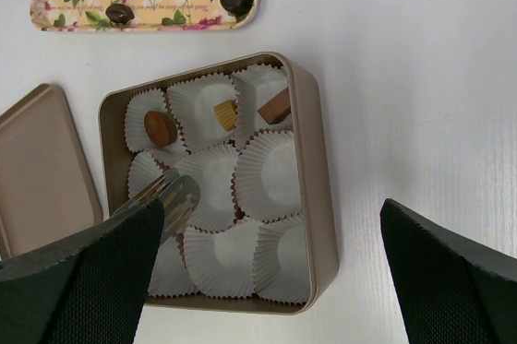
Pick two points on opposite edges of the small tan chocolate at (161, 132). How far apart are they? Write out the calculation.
Physical size ≈ 3.3 cm
Endpoints: (155, 111), (166, 145)
Size in pixels = √((166 − 155)² + (145 − 111)²) = 36 px
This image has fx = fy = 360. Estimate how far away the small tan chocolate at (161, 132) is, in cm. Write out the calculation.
Depth = focal length × physical size / size in pixels = 360 × 3.3 / 36 = 33.0 cm
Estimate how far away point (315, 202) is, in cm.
25.8
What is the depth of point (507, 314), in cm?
6.8
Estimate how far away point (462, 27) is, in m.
0.25
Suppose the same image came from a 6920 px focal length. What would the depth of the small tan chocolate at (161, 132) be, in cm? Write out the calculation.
Depth = focal length × physical size / size in pixels = 6920 × 3.3 / 36 = 634.3 cm
